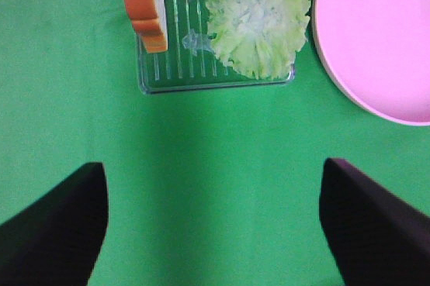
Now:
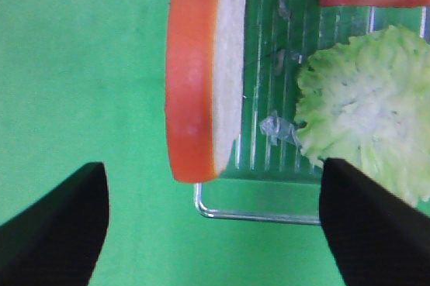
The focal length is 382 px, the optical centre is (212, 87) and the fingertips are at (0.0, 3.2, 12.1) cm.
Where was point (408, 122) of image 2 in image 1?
[281, 8]
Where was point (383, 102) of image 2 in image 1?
[265, 5]
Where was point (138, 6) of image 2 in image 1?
out of view
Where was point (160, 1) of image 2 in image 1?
out of view
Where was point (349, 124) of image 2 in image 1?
[246, 30]
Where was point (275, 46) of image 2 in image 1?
out of view
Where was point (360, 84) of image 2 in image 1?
out of view
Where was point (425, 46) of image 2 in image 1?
out of view
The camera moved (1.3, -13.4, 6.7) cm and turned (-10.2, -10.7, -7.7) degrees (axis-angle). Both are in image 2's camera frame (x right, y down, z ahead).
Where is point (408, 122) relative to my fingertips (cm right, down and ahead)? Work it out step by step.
In image 1: (281, 8)
Lens distortion: small
With the camera's turn undone = (281, 8) rotated by (10.2, 10.7, 7.7) degrees = (381, -57)
Parallax in y = -57 − 122 = -179 px
Pixels from centre = -57 − 87 = -144 px
Depth = (focal length × move down − pixels from centre × move ahead) ÷ parallax = (382 × (-13.4) − (-144) × 6.7) ÷ (-179) = (-5118.8 − (-964.8)) ÷ (-179) = -4154 ÷ (-179) = 23.2 cm
Right of the camera = (x − centre x) × depth ÷ focal length = (408 − 212) × 23.2 ÷ 382 = 11.9 cm
Down from the camera = (y − centre y) × depth ÷ focal length = (122 − 87) × 23.2 ÷ 382 = 2.1 cm
From the fingertips = (right, down, depth) − fingertips = (11.9, 2.1, 23.2) − (0.0, 3.2, 12.1) = (11.9, -1.1, 11.1) cm
Would closing now pinch that exact spot? no
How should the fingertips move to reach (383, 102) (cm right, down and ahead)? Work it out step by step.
In image 1: (265, 5)
Lens distortion: small
With the camera's turn undone = (265, 5) rotated by (10.2, 10.7, 7.7) degrees = (363, -62)
Parallax in y = -62 − 102 = -164 px
Pixels from centre = -62 − 87 = -149 px
Depth = (focal length × move down − pixels from centre × move ahead) ÷ parallax = (382 × (-13.4) − (-149) × 6.7) ÷ (-164) = (-5118.8 − (-998.3)) ÷ (-164) = -4120.5 ÷ (-164) = 25.1 cm
Right of the camera = (x − centre x) × depth ÷ focal length = (383 − 212) × 25.1 ÷ 382 = 11.2 cm
Down from the camera = (y − centre y) × depth ÷ focal length = (102 − 87) × 25.1 ÷ 382 = 1.0 cm
From the fingertips = (right, down, depth) − fingertips = (11.2, 1.0, 25.1) − (0.0, 3.2, 12.1) = (11.2, -2.2, 13.0) cm
Would closing now pinch that exact spot? no
